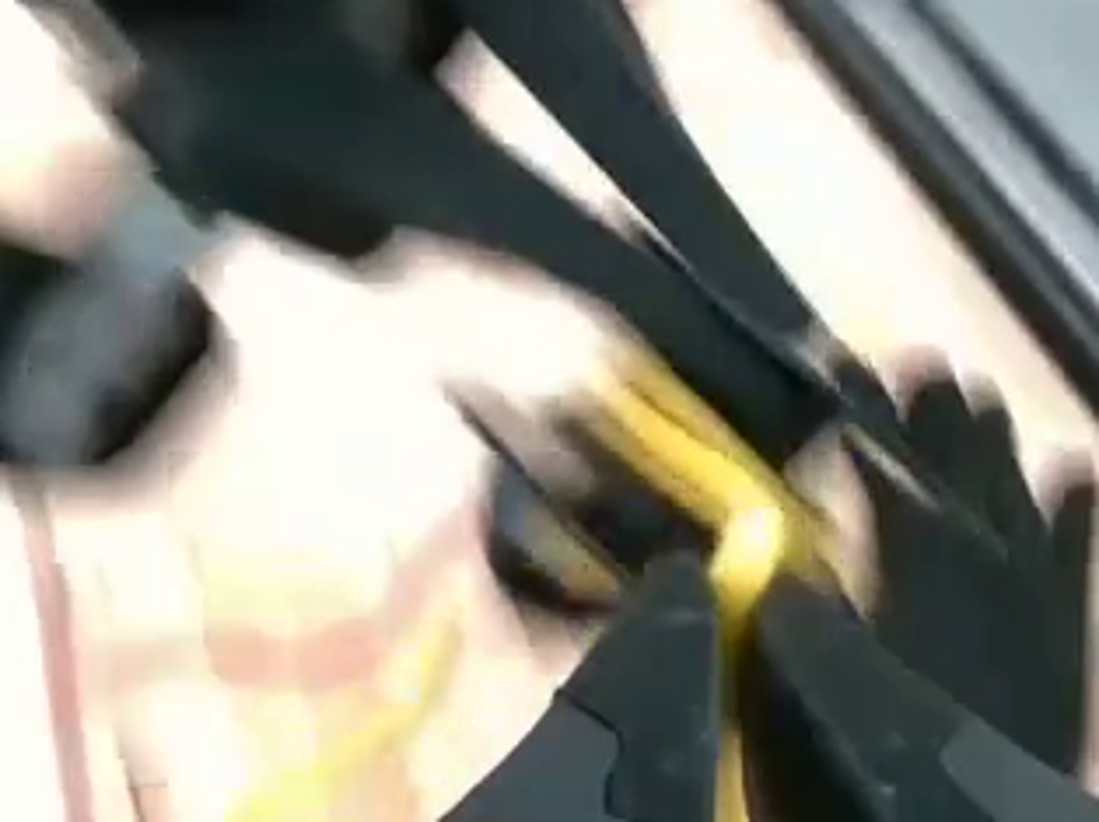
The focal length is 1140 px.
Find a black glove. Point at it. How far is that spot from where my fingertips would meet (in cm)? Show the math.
Where the fingertips would meet: pixel (732, 610), depth ≈ 10.9 cm
Black glove: pixel (985, 571), depth ≈ 35.3 cm
Ahead = object depth - fingertip depth = 35.3 - 10.9 = 24.4 cm
Right of the fingertips ≈ 10.2 cm
Down from the fingertips ≈ 3.0 cm
Distance = sqrt(ahead^2 + right^2 + down^2) = sqrt(24.4^2 + 10.2^2 + 3.0^2) = 26.6 cm
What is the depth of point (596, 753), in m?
0.068
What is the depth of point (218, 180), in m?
0.145
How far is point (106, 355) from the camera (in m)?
0.168
